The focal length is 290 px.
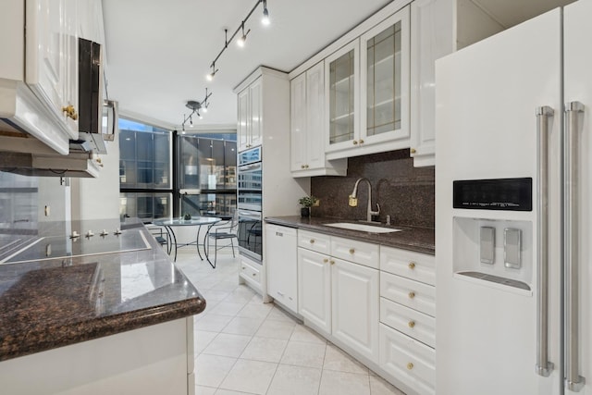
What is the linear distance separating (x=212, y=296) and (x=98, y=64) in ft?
8.73

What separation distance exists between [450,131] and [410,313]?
3.18 feet

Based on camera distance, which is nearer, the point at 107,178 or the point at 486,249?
the point at 486,249

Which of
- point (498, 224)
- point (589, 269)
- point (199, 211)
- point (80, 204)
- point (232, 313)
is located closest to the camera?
point (589, 269)

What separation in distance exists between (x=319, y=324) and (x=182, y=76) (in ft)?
9.84

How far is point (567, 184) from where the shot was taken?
2.93 feet

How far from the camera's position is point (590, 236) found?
0.86 metres

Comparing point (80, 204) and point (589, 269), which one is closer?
point (589, 269)

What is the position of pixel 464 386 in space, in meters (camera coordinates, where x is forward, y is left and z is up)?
(1.19, -0.70, -0.79)

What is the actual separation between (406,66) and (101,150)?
1.97m

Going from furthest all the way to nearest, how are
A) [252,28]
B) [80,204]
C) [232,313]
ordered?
[80,204], [232,313], [252,28]

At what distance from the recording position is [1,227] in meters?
1.32

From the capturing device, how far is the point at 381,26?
2.14 metres

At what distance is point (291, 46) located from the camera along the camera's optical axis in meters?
2.66

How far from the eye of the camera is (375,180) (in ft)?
8.45

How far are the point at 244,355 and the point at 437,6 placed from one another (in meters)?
2.65

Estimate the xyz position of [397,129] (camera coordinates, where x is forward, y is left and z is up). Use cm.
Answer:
(203, -72, 49)

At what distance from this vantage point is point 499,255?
115 cm

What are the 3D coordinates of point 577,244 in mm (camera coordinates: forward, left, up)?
(875, -863, -145)

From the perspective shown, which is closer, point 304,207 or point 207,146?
point 304,207

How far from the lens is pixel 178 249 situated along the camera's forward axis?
17.6 ft

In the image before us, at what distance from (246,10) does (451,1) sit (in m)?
1.38

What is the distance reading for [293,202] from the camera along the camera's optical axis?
3266mm
